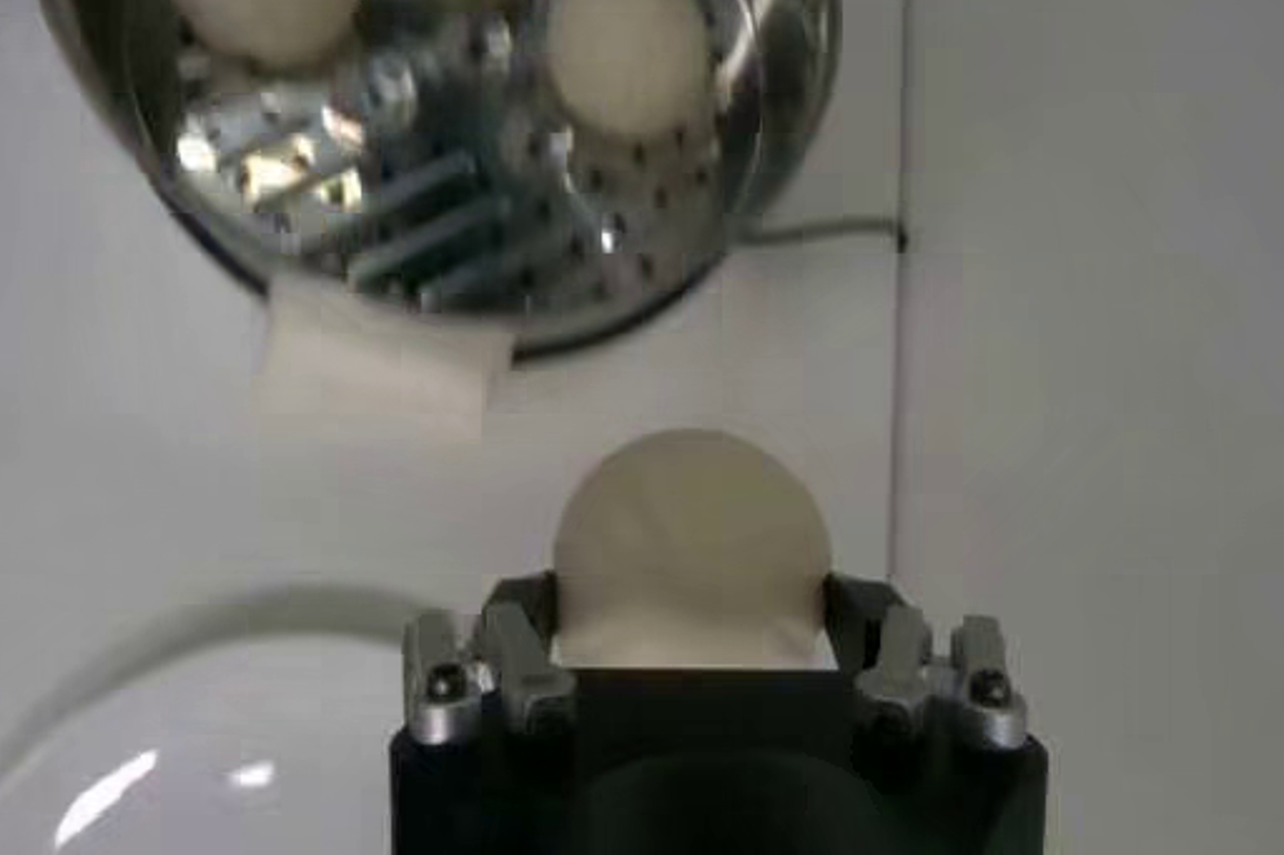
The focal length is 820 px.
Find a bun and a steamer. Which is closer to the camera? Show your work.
Bun: at (688, 542), depth ≈ 22.6 cm
Steamer: at (778, 33), depth ≈ 36.0 cm
Compare the depths: 22.6 < 36.0
Closer to the camera: bun
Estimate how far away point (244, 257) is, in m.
0.29
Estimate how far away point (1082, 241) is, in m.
0.41
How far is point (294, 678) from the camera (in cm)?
42.6
